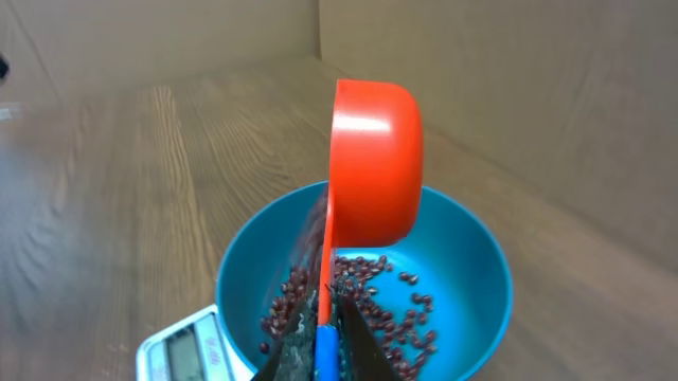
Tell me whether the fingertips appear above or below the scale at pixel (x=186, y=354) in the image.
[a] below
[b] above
[b]
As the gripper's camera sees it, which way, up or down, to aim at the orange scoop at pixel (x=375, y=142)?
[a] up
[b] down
[a]
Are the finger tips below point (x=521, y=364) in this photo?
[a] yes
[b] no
[b]
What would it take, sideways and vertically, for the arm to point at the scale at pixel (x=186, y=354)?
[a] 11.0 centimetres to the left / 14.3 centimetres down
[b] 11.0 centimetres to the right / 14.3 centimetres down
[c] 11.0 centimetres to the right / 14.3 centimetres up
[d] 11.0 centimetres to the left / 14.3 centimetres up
[a]
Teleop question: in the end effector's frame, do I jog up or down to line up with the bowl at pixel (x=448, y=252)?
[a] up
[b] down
[b]
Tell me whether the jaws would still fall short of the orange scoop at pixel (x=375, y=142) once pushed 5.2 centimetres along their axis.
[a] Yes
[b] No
[b]
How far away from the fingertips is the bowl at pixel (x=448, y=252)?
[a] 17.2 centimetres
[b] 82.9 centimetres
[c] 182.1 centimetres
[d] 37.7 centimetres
[a]
